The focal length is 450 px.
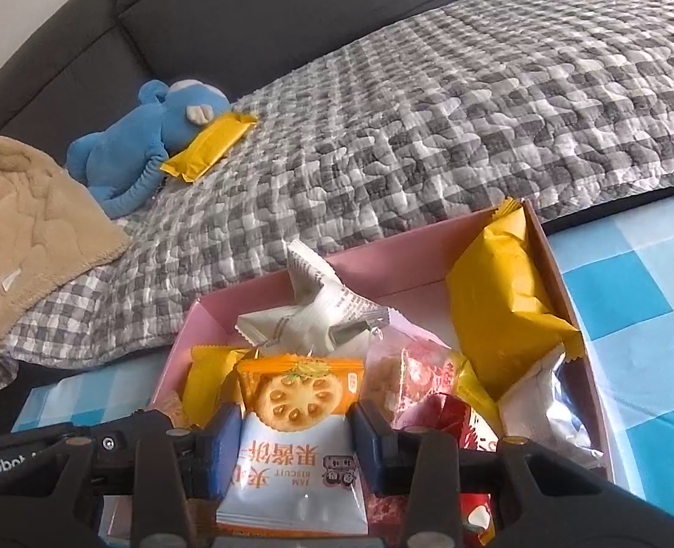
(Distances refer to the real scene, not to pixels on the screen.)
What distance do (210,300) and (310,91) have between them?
0.364 meters

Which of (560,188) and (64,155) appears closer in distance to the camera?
(560,188)

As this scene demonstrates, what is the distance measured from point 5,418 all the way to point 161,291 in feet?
1.081

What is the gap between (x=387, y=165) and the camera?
332 mm

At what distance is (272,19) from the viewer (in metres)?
0.682

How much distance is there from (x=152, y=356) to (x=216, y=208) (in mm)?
151

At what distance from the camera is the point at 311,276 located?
27.4 cm

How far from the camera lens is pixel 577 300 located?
241 mm

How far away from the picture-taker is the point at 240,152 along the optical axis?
0.526 meters

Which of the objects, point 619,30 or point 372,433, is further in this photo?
point 619,30

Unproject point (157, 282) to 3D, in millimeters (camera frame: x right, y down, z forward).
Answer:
(-166, 6, 399)

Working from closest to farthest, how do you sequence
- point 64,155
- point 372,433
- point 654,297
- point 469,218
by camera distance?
point 372,433
point 654,297
point 469,218
point 64,155

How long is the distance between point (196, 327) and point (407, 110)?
0.240 m

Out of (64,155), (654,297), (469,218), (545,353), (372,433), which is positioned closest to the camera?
(372,433)

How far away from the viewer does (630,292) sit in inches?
8.90

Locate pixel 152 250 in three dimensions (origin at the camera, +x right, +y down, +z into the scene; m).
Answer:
(-0.184, -0.026, 0.430)

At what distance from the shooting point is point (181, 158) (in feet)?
1.770

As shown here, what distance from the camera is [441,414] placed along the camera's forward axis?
16.2 cm

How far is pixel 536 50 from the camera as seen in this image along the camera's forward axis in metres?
0.331

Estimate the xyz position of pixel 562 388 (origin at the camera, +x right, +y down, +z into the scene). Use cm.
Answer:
(8.9, 4.3, 15.8)

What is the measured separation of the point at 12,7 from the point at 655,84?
53.15 inches

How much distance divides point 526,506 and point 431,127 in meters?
0.304

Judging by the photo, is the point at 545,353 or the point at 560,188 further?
the point at 560,188
